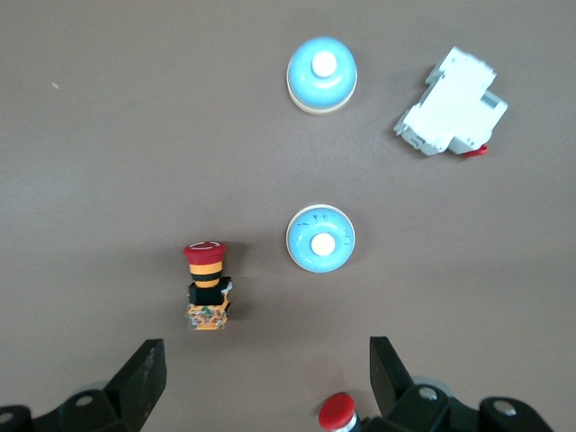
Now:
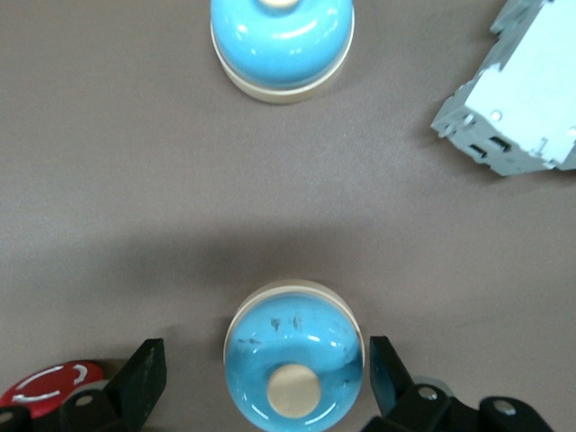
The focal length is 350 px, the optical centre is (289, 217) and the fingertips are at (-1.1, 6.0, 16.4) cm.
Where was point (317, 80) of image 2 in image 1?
[337, 105]
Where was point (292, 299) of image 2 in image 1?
[322, 209]
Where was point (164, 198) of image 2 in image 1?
[257, 160]
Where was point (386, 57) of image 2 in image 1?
[372, 93]
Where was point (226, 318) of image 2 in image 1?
[287, 220]
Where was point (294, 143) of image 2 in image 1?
[324, 135]
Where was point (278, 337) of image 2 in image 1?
[316, 222]
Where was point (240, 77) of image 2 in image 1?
[299, 101]
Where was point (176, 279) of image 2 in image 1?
[264, 201]
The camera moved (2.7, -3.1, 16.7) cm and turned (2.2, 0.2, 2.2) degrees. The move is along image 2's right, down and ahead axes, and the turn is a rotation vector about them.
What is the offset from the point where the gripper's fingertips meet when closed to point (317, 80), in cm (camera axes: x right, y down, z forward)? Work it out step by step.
Same point in image 1: (337, 105)
Lens distortion: small
Corrected for the turn = (337, 105) rotated by (-2.2, -0.2, -2.2) degrees = (331, 118)
Parallax in y = 118 − 80 = 38 px
Pixels from centre = 118 − 217 = -99 px
Depth = (focal length × move down − pixels from centre × move ahead) / parallax = (350 × (-3.1) − (-99) × 16.7) / 38 = (-1085 − (-1653.3)) / 38 = 568.3 / 38 = 15.0 cm
Right of the camera = (x − centre x) × depth / focal length = (317 − 289) × 15.0 / 350 = 1.2 cm
Down from the camera = (y − centre y) × depth / focal length = (80 − 217) × 15.0 / 350 = -5.9 cm
From the fingertips = (right, down, depth) − fingertips = (1.2, -5.9, 15.0) − (-1.1, 6.0, 16.4) = (2.3, -11.9, -1.4) cm
Between the fingers? no
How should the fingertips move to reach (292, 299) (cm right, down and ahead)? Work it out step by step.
Same point in image 1: (322, 209)
Lens distortion: small
Corrected for the turn = (322, 209) rotated by (-2.2, -0.2, -2.2) degrees = (321, 221)
Parallax in y = 221 − 299 = -78 px
Pixels from centre = 221 − 217 = 4 px
Depth = (focal length × move down − pixels from centre × move ahead) / parallax = (350 × (-3.1) − 4 × 16.7) / (-78) = (-1085 − 66.8) / (-78) = -1151.8 / (-78) = 14.8 cm
Right of the camera = (x − centre x) × depth / focal length = (292 − 289) × 14.8 / 350 = 0.1 cm
Down from the camera = (y − centre y) × depth / focal length = (299 − 217) × 14.8 / 350 = 3.5 cm
From the fingertips = (right, down, depth) − fingertips = (0.1, 3.5, 14.8) − (-1.1, 6.0, 16.4) = (1.2, -2.5, -1.6) cm
Between the fingers? no
